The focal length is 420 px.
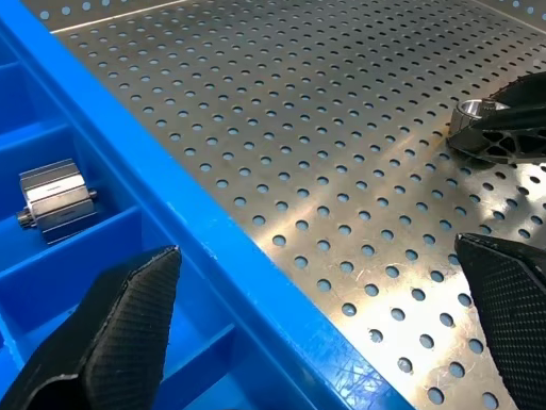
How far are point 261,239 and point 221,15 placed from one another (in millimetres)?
256

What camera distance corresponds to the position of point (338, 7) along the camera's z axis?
1.381 feet

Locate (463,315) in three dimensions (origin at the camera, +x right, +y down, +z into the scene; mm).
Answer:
(98, 57, 215)

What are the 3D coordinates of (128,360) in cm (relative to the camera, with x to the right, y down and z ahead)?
(-2.5, 2.7, 7.3)

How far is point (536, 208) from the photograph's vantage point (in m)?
0.271

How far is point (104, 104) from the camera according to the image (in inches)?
6.29

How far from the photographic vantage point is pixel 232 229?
0.128 meters

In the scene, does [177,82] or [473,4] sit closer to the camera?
[177,82]

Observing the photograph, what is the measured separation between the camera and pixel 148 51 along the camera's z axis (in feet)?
1.117

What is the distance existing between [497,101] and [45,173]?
0.906ft

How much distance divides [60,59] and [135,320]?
0.145m

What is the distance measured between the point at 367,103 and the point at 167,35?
0.594 feet

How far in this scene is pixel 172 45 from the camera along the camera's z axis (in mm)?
349

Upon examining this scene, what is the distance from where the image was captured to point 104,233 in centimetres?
14.8

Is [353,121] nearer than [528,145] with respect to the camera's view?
No

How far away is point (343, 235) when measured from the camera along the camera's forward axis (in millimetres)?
241

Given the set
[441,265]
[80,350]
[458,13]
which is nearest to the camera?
[80,350]

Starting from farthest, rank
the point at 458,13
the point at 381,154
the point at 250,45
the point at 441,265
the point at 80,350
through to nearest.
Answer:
the point at 458,13, the point at 250,45, the point at 381,154, the point at 441,265, the point at 80,350

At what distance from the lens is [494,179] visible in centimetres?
28.2

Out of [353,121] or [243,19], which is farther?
[243,19]

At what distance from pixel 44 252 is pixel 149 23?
0.957 feet

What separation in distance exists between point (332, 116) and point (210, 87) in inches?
3.77

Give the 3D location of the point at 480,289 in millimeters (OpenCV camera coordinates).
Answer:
(48, 19, 95)
